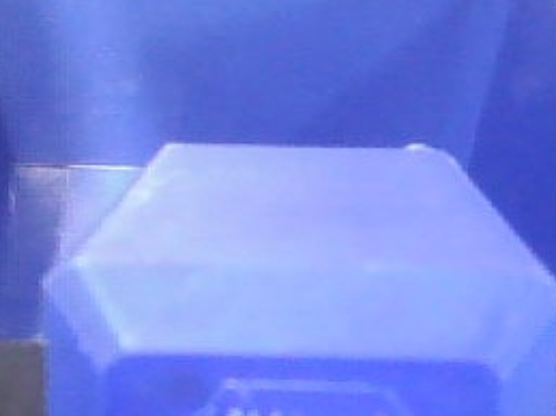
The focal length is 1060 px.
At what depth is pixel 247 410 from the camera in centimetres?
7.8

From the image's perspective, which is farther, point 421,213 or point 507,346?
point 421,213

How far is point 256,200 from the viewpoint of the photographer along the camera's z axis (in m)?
0.102

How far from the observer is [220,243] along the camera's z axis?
89mm

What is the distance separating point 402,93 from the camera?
63.3 cm

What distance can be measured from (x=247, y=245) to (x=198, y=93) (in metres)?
0.543

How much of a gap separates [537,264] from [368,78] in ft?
1.792

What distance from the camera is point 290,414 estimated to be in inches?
3.08

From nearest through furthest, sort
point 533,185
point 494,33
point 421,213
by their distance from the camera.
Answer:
point 421,213 → point 533,185 → point 494,33

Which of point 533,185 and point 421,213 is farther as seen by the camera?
point 533,185

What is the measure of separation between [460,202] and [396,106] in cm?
54.0

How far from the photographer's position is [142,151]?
646 mm

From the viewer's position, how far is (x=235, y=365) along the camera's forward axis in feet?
0.254

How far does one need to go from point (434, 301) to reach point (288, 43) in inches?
21.23

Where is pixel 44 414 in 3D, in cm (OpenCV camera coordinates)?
(-2.1, 1.9, 9.7)

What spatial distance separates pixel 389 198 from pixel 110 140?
0.549 m

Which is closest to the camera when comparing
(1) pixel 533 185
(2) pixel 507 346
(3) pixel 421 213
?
(2) pixel 507 346

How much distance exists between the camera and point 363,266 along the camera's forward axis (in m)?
0.084

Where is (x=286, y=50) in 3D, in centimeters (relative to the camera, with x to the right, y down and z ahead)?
(0.5, -9.1, 61.3)

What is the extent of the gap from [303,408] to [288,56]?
21.54 inches

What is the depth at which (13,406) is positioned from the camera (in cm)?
10.0

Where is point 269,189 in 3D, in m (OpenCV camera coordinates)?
(-0.001, -0.002, 0.105)

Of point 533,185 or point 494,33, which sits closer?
point 533,185
